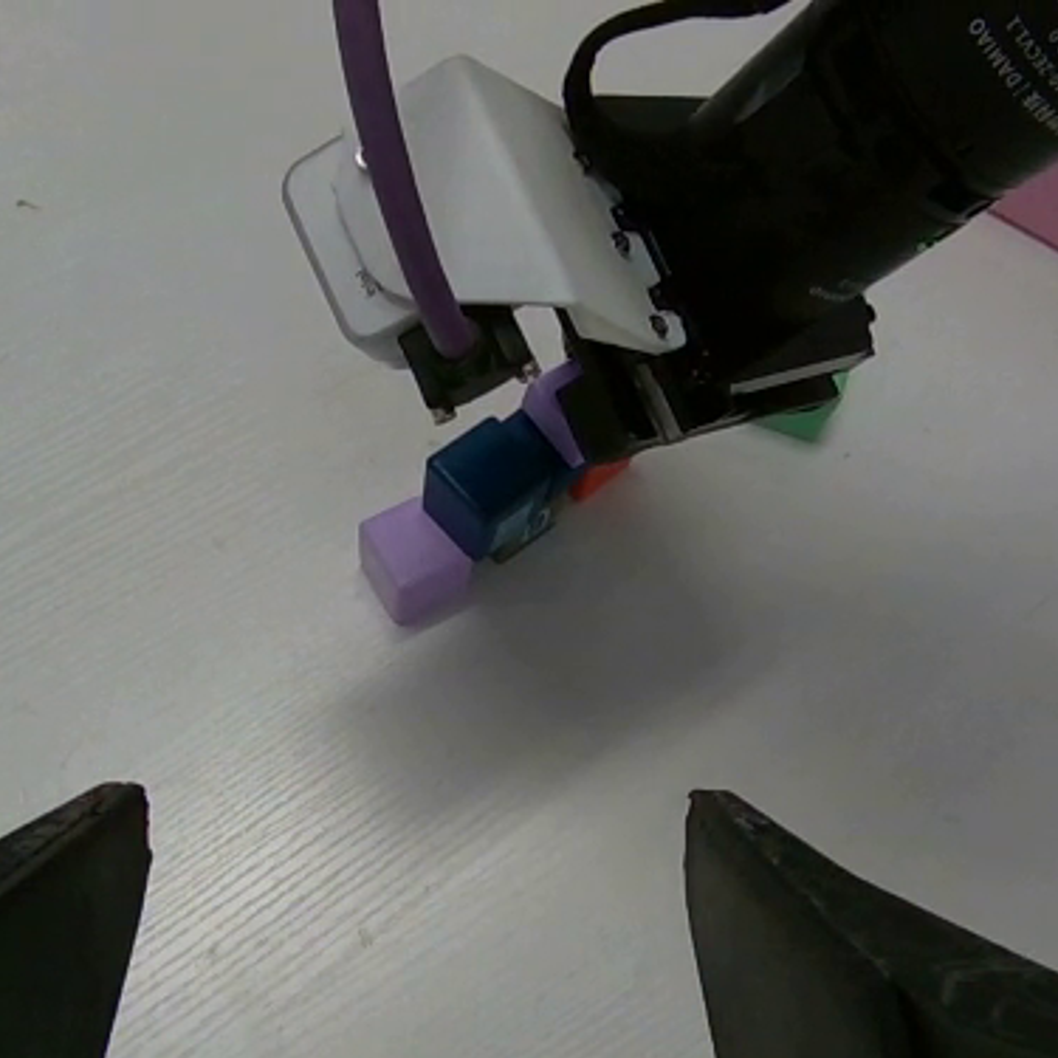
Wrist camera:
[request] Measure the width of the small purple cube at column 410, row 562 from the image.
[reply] Roughly 3.3 centimetres.
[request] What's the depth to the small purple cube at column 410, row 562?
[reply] It's roughly 37.4 centimetres from the lens.
